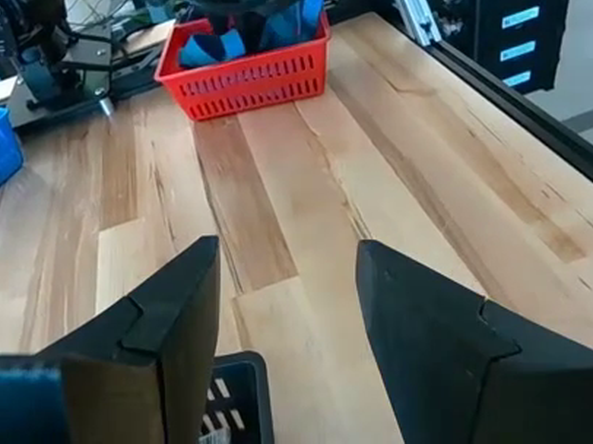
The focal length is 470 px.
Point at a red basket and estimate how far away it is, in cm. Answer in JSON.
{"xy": [279, 76], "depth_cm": 40.5}
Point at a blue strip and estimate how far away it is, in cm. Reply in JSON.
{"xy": [523, 48], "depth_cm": 57.0}
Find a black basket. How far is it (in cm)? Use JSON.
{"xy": [237, 412], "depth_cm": 20.9}
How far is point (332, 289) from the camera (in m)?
0.27
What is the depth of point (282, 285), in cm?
28.3
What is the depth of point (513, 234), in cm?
26.6
